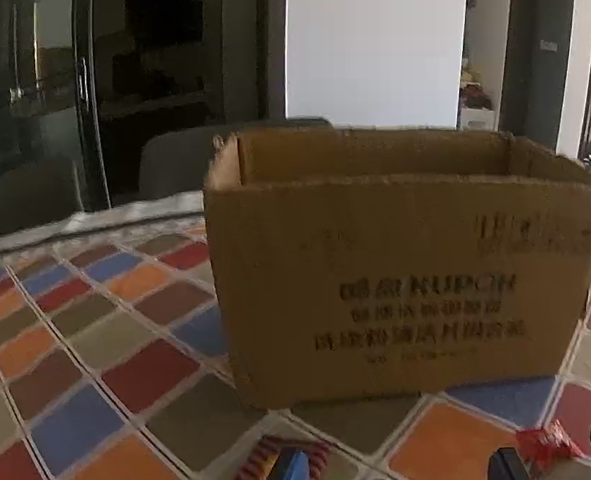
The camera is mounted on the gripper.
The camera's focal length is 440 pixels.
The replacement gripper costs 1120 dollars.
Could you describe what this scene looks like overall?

An open brown cardboard box with dark printing on its side stands on a table covered with a colorful checked cloth. Small red items are partly visible near the bottom edge, and behind the table there are dark glass doors, a chair back and a pale white panel.

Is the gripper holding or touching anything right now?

It doesn't clearly appear to be holding anything, though a small striped red item is right by one of its tips.

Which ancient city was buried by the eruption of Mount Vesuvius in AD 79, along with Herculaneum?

Pompeii

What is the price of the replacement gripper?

The replacement gripper costs 1120 dollars.

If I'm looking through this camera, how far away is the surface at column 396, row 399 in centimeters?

26.5 cm

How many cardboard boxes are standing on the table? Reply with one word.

One

